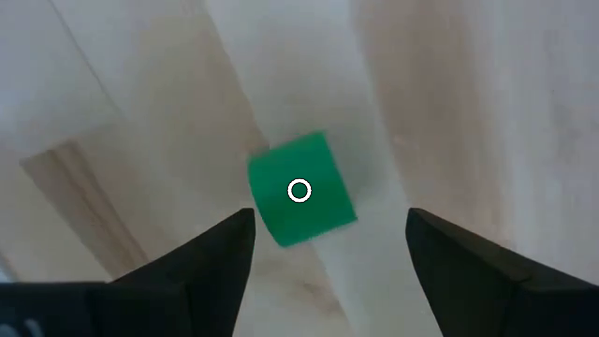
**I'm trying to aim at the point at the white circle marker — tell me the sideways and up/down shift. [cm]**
left: 1.2, up: 1.5

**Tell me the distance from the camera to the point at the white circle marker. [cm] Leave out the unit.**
9.7

